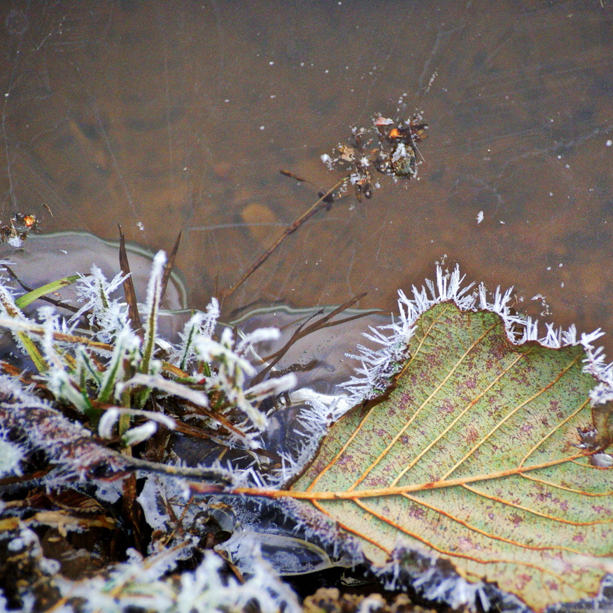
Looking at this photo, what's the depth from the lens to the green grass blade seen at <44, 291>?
0.128 meters
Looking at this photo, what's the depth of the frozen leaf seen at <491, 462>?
0.118 meters
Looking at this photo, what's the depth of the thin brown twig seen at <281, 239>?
0.139 meters
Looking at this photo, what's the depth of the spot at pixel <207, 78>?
0.142 meters
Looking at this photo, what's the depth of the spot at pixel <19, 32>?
0.144 meters
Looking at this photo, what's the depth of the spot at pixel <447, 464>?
0.118 meters
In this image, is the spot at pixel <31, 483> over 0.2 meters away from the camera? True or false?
False
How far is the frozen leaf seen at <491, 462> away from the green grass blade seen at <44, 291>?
0.088 meters
